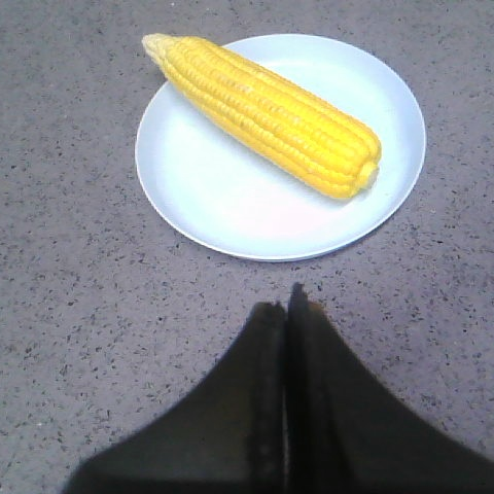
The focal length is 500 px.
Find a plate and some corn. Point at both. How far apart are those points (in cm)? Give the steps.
Plate: pixel (232, 201), depth ≈ 31.6 cm
Corn: pixel (323, 146), depth ≈ 27.9 cm
Offset in the image plane ≈ 6.2 cm
Depth offset = 31.6 - 27.9 = 3.7 cm
Straight-line distance = sqrt(offset in the image plane^2 + depth offset^2) = sqrt(6.2^2 + 3.7^2) = 7.2 cm
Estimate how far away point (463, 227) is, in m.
0.301
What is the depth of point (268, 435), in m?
0.065
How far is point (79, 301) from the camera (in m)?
0.291
